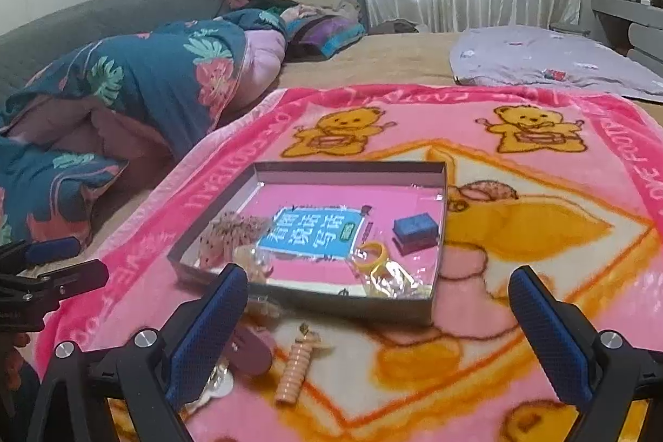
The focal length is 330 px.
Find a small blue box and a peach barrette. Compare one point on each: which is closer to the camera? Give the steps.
Small blue box: pixel (415, 228), depth ~ 34.6 cm
Peach barrette: pixel (297, 368), depth ~ 23.0 cm
Compare the depths: 23.0 < 34.6
Closer to the camera: peach barrette
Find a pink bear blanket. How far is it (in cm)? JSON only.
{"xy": [651, 234], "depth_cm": 30.1}
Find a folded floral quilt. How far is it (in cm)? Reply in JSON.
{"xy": [127, 82], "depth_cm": 47.6}
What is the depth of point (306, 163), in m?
0.489
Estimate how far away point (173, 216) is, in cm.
47.1
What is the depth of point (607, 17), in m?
2.041
